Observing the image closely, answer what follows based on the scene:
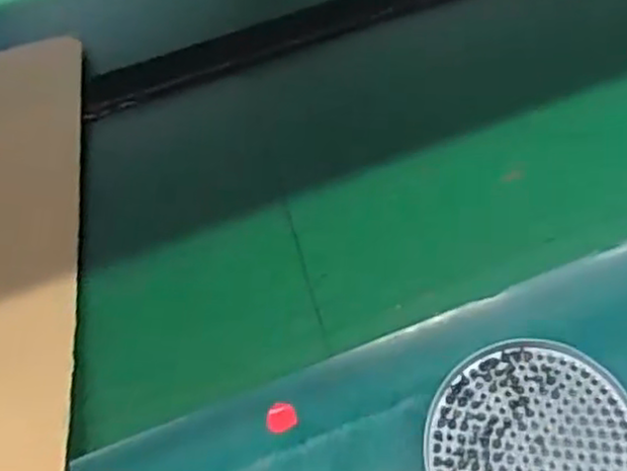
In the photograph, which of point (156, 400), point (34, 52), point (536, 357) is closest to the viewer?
point (536, 357)

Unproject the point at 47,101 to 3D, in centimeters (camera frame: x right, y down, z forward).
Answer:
(-22.4, -11.9, 64.6)

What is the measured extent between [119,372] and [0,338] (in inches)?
6.03

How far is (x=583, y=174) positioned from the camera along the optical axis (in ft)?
1.60

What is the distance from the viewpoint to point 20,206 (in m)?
0.64

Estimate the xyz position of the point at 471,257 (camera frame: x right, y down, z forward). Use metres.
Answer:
(0.113, 0.015, 0.480)

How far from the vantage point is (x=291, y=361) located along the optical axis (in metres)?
0.46

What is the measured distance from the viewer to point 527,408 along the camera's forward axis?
15.14 inches

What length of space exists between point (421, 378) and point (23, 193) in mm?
395

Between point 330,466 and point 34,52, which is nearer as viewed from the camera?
point 330,466

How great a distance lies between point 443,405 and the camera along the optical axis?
0.40m

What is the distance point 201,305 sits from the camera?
1.626 ft

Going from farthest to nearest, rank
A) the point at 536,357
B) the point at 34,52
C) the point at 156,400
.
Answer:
the point at 34,52
the point at 156,400
the point at 536,357

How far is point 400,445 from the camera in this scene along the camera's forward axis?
398 mm

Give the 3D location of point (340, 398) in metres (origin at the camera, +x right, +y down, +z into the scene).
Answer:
(0.019, 0.095, 0.429)

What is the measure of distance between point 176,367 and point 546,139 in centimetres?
30.2

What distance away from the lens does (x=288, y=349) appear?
462 millimetres

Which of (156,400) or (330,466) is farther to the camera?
(156,400)

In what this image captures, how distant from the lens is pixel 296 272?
49.0cm

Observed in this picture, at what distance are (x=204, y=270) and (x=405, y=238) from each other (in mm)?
141

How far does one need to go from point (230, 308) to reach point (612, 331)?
0.25 m

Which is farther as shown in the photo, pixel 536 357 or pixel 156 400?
pixel 156 400

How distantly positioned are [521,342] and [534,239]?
10.4 centimetres
